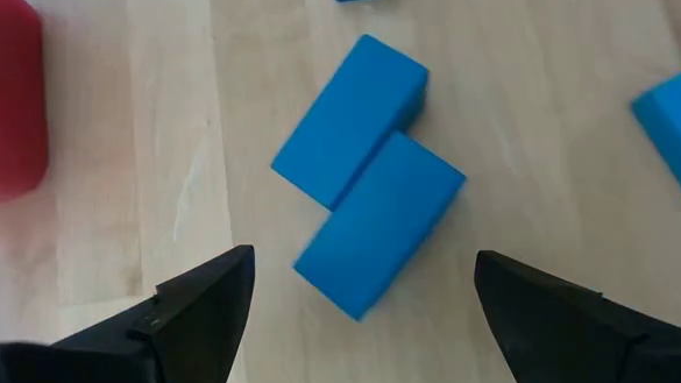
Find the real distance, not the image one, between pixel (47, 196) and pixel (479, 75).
Taking depth into account, pixel (47, 196) and pixel (479, 75) are 21.2 cm apart.
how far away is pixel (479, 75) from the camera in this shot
The distance from the camera to pixel (479, 75) comes out to 15.4 cm.
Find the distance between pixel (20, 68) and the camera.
The z-distance from the camera to pixel (20, 68) is 18.7 cm.
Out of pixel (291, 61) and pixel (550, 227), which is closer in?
Depth-wise, of pixel (291, 61) and pixel (550, 227), the nearer is pixel (550, 227).
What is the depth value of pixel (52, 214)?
Looking through the camera, pixel (52, 214) is about 18.5 cm away.
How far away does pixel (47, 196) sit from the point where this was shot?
Seen from the camera, pixel (47, 196) lies at a depth of 18.7 cm.
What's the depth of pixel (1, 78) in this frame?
The camera sees pixel (1, 78) at a depth of 17.7 cm.
